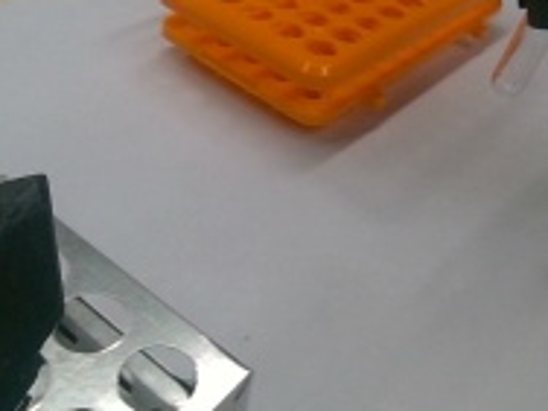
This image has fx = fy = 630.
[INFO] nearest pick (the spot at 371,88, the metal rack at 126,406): the metal rack at 126,406
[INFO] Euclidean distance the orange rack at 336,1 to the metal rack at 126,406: 28 cm
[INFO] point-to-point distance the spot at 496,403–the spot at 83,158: 22 cm
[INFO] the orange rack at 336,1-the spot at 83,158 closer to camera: the spot at 83,158
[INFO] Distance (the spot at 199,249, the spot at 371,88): 14 cm
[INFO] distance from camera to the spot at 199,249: 28 cm
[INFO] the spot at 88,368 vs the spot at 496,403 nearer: the spot at 88,368
